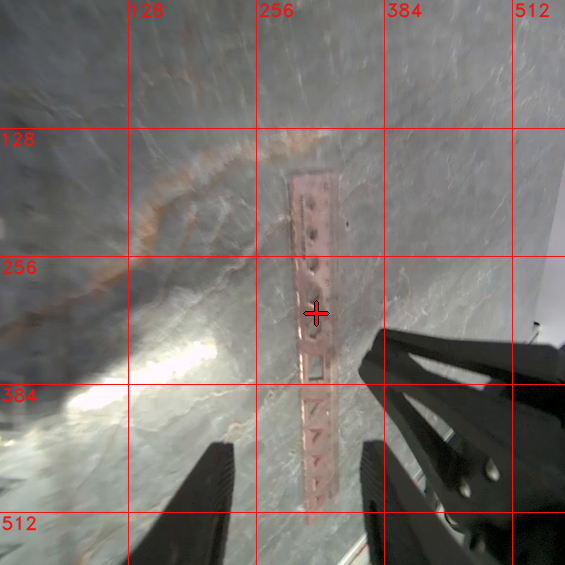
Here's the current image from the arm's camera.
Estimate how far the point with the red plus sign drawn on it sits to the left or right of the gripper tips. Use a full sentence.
To line the gripper up with the point with the red plus sign drawn on it, it needs to move 14 mm to the right.

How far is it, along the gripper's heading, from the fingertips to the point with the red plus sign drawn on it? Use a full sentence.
Counting only the direction the gripper points, the point with the red plus sign drawn on it is ahead of the jaw tips by 86 mm.

